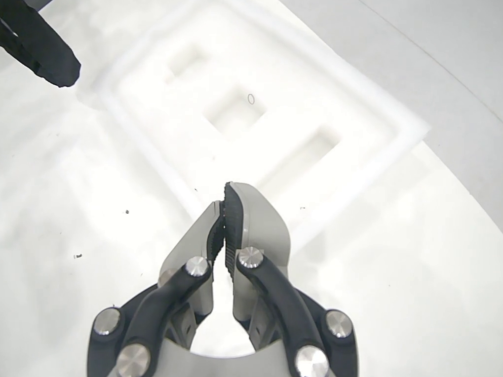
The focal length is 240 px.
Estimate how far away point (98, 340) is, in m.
0.066
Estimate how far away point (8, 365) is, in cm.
27.3
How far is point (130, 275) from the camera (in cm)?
26.3
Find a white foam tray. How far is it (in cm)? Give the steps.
Location: (223, 93)
Edge pixels: (170, 188), (326, 46)
Apparent size = sqrt((326 - 170)^2 + (188 - 46)^2) = 211 px
True size ≈ 21.0 cm
Depth = focal length * true size / apparent size = 240 * 21.0 / 211 = 23.9 cm
